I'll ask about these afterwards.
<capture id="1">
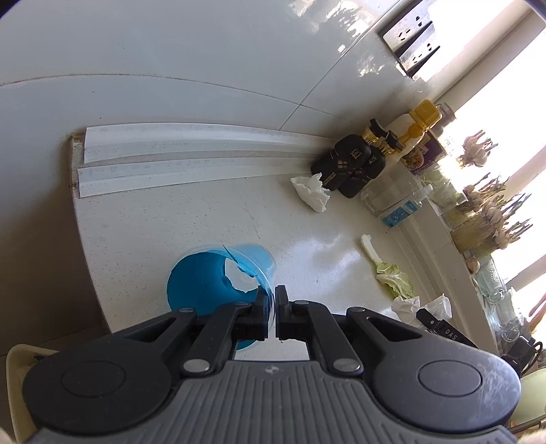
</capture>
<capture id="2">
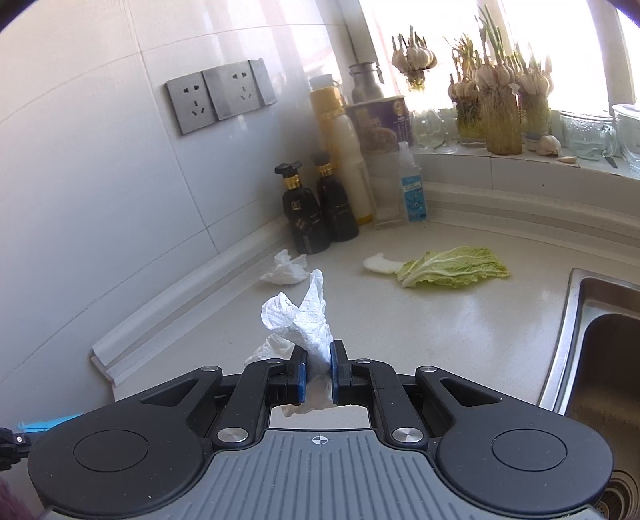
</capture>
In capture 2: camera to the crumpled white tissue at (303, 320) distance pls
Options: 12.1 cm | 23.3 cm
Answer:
12.1 cm
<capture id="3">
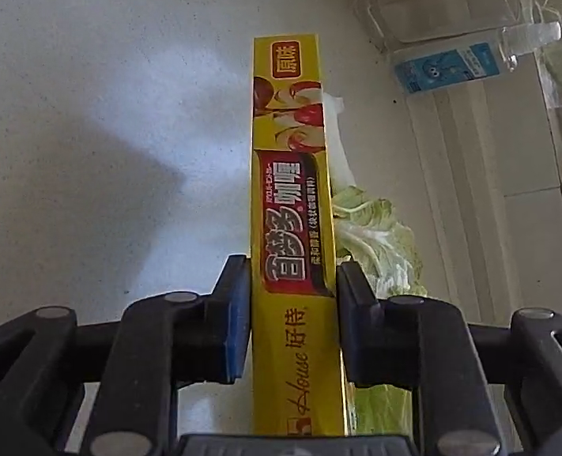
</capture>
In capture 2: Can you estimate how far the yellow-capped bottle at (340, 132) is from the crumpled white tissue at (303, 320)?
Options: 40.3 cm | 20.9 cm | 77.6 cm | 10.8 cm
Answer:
40.3 cm
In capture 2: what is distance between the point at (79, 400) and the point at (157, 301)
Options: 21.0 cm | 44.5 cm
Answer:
21.0 cm
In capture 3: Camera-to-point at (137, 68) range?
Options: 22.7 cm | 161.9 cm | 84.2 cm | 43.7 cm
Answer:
22.7 cm
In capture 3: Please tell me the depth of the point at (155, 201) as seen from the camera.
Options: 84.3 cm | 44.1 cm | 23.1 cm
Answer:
23.1 cm
